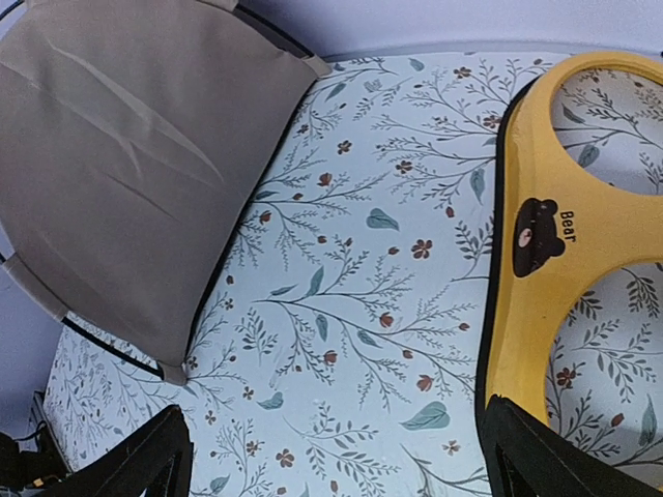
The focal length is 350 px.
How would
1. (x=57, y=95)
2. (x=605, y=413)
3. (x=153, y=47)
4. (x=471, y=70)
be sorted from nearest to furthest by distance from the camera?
(x=605, y=413), (x=57, y=95), (x=153, y=47), (x=471, y=70)

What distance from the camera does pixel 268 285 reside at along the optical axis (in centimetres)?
32.4

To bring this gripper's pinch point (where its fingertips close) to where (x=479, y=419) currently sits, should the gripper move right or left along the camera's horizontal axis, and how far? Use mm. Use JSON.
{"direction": "right", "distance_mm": 93}

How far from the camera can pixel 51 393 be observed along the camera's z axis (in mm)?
490

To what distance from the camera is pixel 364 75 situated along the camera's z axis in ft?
1.246

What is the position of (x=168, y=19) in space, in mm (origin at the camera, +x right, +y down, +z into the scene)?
(-162, -224, 271)

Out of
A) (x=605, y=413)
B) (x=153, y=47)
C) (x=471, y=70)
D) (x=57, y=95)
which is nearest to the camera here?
(x=605, y=413)

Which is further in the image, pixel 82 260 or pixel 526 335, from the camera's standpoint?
pixel 82 260

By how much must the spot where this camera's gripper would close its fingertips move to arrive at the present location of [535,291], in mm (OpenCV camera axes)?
(112, -27, 82)

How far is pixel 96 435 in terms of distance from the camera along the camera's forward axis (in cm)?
37.6

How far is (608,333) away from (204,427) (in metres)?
0.347

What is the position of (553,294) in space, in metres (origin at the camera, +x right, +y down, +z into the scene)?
(0.121, 0.026, 0.168)

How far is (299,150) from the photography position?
0.377 metres

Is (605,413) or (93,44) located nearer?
(605,413)

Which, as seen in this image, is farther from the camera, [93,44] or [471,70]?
[471,70]

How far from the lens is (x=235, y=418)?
11.20 inches

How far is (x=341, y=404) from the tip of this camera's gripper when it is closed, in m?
0.167

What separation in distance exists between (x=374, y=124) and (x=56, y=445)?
0.727 m

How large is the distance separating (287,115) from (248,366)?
276mm

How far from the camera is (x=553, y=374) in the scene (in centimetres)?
18.5

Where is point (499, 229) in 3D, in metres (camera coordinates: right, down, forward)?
(0.122, -0.013, 0.239)

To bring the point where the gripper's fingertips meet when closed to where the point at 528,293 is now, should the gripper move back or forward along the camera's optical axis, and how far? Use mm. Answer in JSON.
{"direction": "forward", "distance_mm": 85}

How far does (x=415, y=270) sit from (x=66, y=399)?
609 millimetres

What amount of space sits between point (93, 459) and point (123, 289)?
31.5 cm

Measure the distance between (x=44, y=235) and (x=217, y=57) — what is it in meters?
0.238

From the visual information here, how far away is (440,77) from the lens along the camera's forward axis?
0.324m

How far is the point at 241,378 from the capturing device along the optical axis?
0.298m
